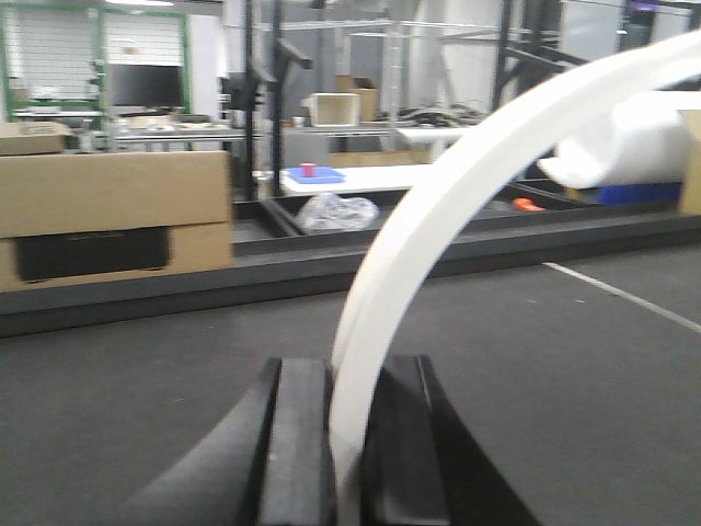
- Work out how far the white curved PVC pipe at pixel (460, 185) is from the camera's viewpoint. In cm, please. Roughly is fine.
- The white curved PVC pipe at pixel (460, 185) sits about 10 centimetres away.
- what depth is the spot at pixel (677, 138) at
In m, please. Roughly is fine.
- Somewhere near 1.59 metres.
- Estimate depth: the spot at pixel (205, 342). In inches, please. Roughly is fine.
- 35 inches from the camera.
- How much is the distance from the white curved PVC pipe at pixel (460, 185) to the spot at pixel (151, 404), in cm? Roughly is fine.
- Roughly 71 centimetres in a straight line.
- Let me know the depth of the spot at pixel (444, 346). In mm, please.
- Roughly 877 millimetres.
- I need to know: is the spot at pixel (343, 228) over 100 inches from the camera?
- Nope.
